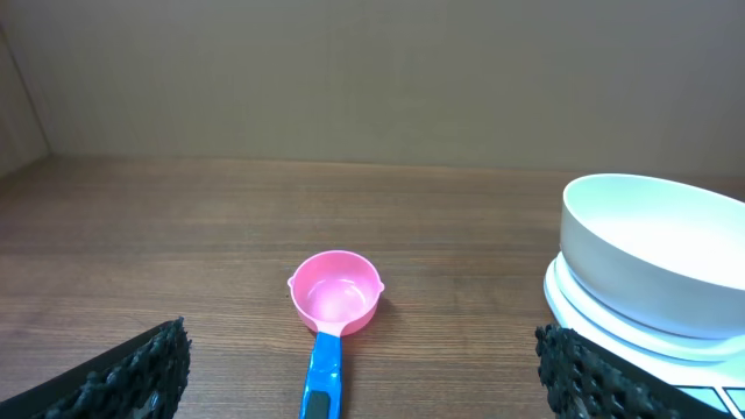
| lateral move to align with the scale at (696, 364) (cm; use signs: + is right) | 23.2 |
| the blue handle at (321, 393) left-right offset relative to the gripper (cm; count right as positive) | -3.3 |
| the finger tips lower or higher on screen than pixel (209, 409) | higher |
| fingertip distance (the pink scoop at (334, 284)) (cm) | 25.1 |
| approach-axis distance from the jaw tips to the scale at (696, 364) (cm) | 12.1 |
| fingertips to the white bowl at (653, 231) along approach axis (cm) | 24.4 |
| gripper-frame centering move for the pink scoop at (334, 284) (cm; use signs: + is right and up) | -3.4, -13.8 |
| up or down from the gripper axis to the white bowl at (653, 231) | down |
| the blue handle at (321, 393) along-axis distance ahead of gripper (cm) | 9.6 |
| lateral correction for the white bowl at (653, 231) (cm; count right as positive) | 27.0 |
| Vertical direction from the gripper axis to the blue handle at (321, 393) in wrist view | down |
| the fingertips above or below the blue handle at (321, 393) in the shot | above |
